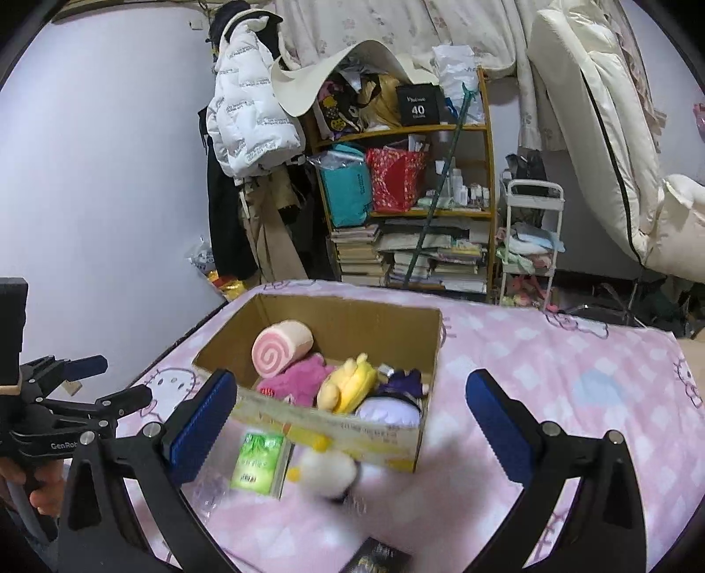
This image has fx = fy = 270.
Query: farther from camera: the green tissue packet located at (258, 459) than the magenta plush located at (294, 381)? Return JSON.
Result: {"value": false}
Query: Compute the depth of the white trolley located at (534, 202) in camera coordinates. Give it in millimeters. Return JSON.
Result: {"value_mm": 642}
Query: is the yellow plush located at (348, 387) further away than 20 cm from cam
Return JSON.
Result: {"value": true}
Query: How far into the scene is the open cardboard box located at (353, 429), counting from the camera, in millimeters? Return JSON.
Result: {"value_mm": 195}
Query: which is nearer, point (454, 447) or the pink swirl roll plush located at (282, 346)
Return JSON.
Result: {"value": "point (454, 447)"}
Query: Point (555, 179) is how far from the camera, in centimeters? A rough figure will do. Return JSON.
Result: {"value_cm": 85}
